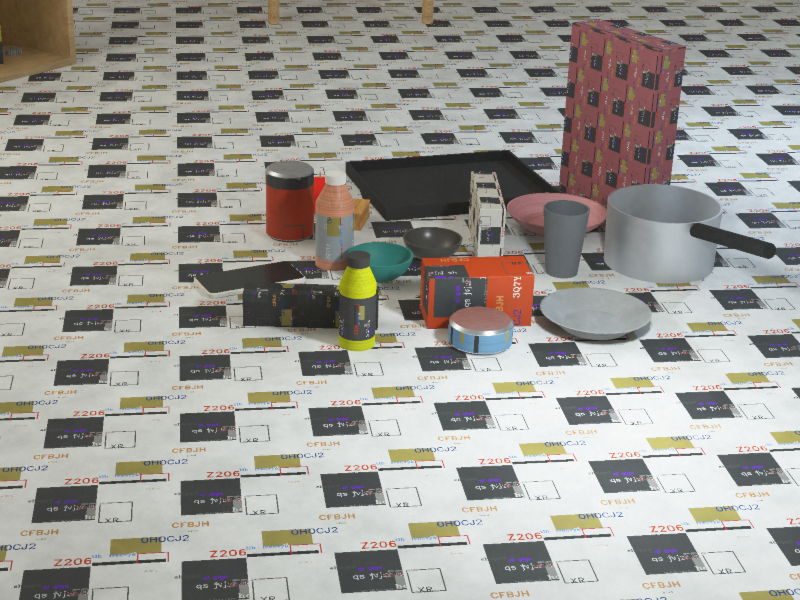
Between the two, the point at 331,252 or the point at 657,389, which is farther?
the point at 331,252

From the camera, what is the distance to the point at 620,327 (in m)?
1.940

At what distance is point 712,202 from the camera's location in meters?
2.157

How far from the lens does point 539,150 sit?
2.645m

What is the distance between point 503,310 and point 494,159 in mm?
695

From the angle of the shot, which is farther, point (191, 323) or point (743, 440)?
point (191, 323)

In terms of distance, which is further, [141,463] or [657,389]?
[657,389]

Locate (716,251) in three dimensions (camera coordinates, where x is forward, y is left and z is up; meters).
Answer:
(2.215, -0.491, 0.075)

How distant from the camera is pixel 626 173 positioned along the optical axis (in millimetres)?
2255

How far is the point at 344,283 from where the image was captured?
1.829 meters

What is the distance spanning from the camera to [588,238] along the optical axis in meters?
2.248

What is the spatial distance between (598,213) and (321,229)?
0.483 meters

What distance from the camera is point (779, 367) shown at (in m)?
1.853

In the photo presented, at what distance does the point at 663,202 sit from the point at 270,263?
2.027ft

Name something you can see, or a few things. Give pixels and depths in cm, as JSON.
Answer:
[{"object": "bottle", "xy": [357, 304], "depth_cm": 183.0}, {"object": "bowl", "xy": [386, 259], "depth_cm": 210.9}]

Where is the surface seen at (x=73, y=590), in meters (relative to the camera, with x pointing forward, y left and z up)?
(1.368, 0.313, -0.278)

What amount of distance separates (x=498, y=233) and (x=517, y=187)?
349 mm

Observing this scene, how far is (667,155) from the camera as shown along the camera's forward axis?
2.232m
